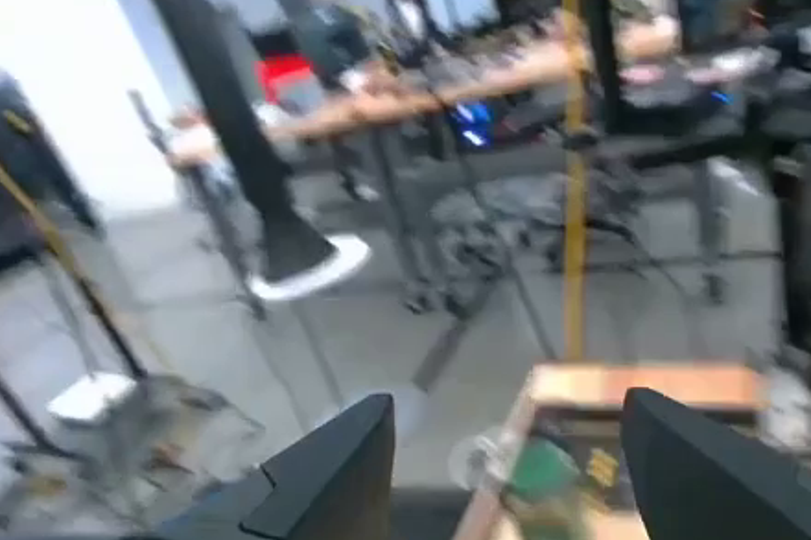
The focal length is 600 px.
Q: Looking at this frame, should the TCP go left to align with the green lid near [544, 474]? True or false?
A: False.
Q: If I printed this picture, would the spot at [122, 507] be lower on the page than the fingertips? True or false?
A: True.
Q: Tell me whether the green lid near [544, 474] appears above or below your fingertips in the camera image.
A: Below.
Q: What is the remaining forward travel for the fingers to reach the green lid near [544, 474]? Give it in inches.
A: 9.5 in.
